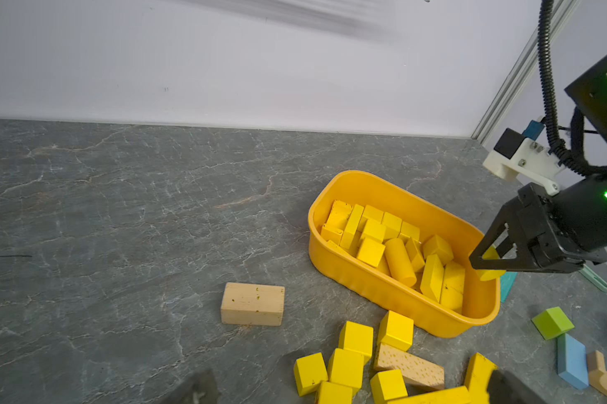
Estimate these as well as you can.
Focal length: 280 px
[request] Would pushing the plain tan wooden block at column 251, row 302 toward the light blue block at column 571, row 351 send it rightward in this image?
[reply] yes
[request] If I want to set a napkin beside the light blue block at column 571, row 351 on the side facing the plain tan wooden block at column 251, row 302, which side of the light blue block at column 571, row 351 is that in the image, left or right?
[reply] left
